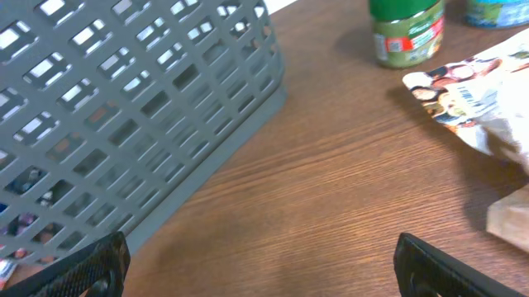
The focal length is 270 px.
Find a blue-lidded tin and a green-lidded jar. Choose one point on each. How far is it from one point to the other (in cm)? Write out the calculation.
Blue-lidded tin: at (491, 13), depth ≈ 26.7 cm
Green-lidded jar: at (408, 20), depth ≈ 25.3 cm
Offset in the image plane ≈ 9.2 cm
Depth offset = 26.7 − 25.3 = 1.4 cm
Distance = √(offset in the image plane² + depth offset²) = √(9.2² + 1.4²) = 9.3 cm
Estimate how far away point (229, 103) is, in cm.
29.3
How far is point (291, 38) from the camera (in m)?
0.457
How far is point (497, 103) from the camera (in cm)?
20.8
